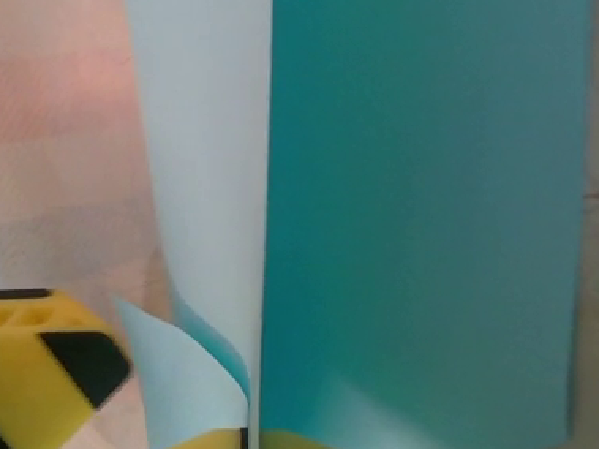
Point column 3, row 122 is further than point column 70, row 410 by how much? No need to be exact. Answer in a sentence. In this image, point column 3, row 122 is behind point column 70, row 410 by roughly 70 mm.
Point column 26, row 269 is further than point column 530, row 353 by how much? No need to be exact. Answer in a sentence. In this image, point column 26, row 269 is behind point column 530, row 353 by roughly 199 mm.
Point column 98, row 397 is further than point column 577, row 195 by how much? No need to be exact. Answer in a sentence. In this image, point column 98, row 397 is behind point column 577, row 195 by roughly 102 mm.
